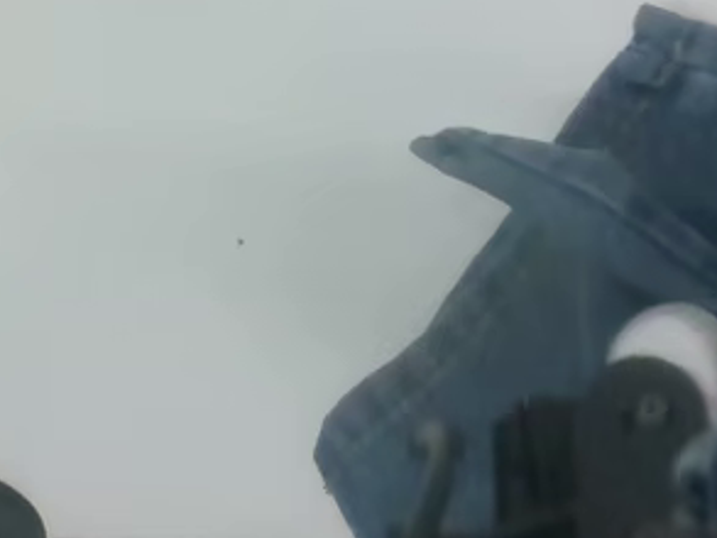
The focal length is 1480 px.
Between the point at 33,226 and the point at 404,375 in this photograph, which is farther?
the point at 33,226

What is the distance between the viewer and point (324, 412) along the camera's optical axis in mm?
537

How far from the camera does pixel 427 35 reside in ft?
1.88

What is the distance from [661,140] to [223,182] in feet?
0.72

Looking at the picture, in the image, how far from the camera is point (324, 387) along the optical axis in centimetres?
54.1

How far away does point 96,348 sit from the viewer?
0.64 metres

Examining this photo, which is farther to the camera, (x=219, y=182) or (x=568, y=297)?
(x=219, y=182)

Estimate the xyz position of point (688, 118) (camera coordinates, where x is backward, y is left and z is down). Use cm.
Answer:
(-46.0, -9.8, -4.5)

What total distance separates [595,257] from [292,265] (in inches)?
6.21

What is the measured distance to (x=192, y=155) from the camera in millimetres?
647

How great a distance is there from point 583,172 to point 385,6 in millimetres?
165

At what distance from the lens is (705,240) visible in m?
0.43

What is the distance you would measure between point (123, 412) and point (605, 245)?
0.25 m

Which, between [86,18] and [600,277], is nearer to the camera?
[600,277]

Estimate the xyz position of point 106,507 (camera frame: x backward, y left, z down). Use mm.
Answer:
(-600, 102, 97)

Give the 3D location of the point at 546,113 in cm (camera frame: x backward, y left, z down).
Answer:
(-51.7, -6.4, -5.3)

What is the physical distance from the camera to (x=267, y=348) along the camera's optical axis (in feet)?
1.87

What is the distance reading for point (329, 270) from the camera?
1.845 feet

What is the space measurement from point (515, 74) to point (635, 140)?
0.254ft

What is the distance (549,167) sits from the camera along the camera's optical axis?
1.535 feet

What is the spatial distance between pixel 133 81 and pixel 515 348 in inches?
12.02
